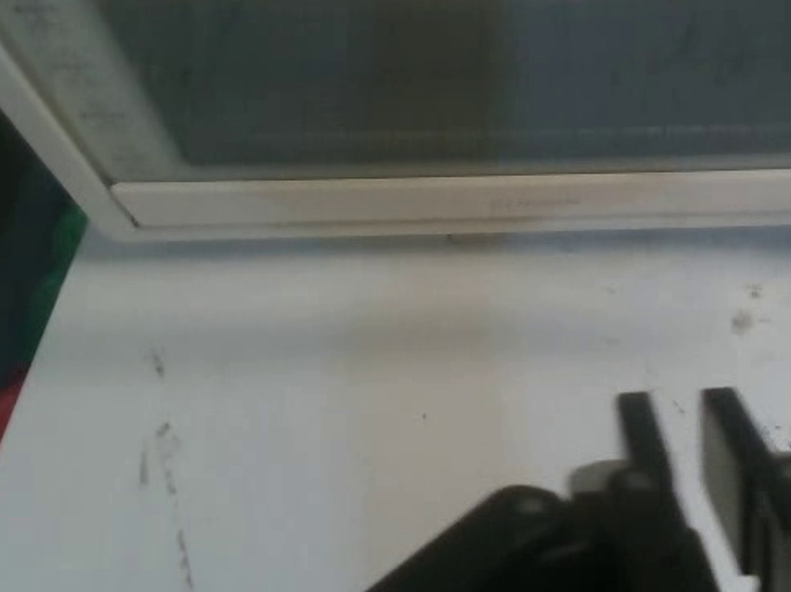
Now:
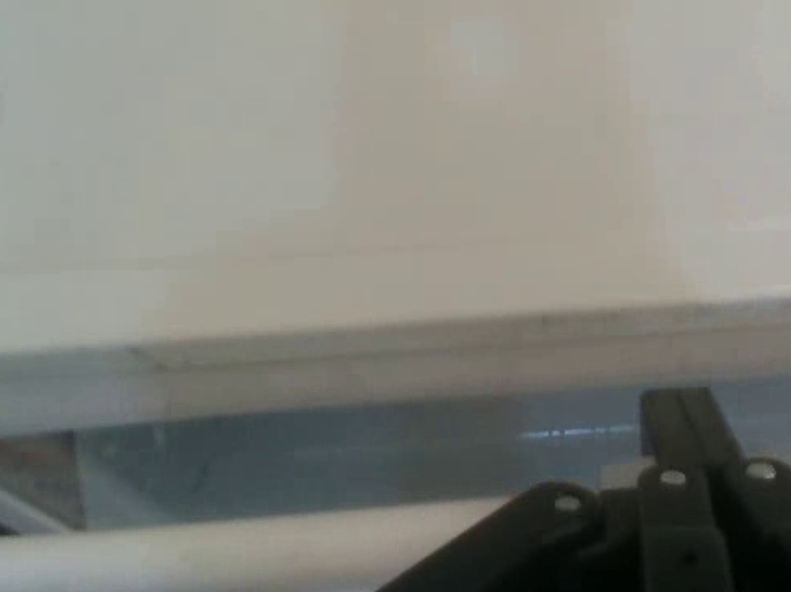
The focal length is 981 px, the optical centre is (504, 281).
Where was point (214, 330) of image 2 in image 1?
out of view
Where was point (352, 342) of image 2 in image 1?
out of view
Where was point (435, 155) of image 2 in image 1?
out of view
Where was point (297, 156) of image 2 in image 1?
out of view
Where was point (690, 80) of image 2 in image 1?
out of view
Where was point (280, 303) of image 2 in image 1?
out of view
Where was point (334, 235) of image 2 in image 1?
out of view
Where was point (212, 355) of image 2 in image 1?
out of view
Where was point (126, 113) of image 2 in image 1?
out of view
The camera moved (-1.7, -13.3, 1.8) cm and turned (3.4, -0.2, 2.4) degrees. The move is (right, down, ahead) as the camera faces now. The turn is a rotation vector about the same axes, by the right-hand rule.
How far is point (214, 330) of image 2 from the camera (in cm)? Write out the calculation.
Match in image 1: out of view, so can't triangulate
Depth ≈ 23.5 cm
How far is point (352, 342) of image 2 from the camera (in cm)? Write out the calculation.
Match in image 1: out of view, so can't triangulate
Depth ≈ 24.1 cm
